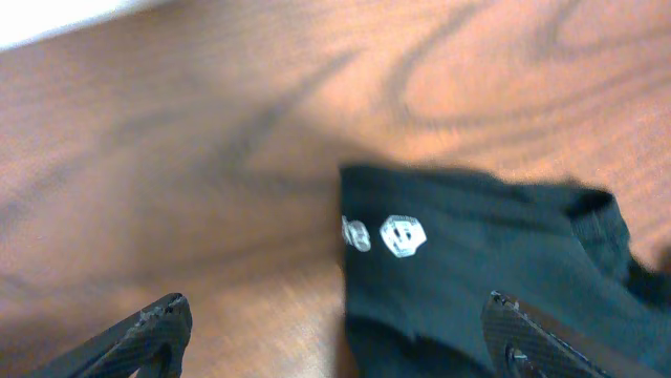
claw tip to the black fabric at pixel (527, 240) distance (millimeters) ... 124
